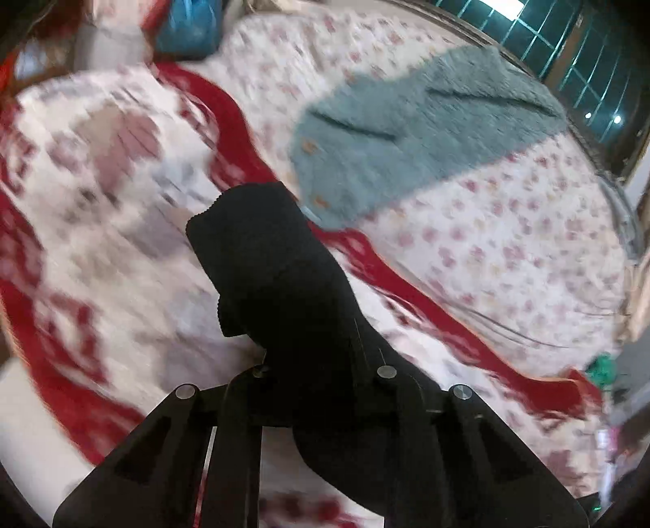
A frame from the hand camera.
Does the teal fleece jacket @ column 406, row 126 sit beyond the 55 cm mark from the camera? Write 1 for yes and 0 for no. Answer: 0
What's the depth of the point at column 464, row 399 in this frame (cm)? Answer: 6.5 cm
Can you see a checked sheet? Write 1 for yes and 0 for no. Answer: 0
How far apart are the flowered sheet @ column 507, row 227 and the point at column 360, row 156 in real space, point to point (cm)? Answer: 34.6 cm
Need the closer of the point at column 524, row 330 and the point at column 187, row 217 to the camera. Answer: the point at column 187, row 217
